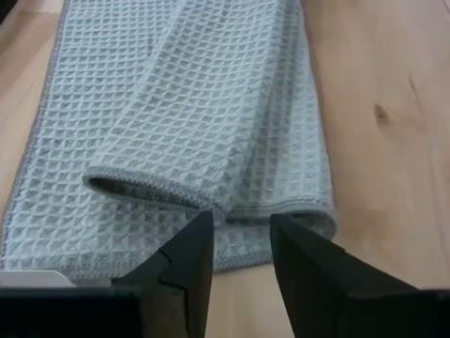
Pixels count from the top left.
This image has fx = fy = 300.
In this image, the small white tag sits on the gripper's left.
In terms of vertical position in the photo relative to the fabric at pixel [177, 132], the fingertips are further down.
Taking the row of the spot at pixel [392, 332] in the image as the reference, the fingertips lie above it.
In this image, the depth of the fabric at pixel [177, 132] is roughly 14.8 cm.
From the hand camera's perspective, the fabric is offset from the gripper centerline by 2.3 cm up.
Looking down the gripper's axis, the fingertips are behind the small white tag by 1.4 cm.
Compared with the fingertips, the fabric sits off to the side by 2.8 cm left.
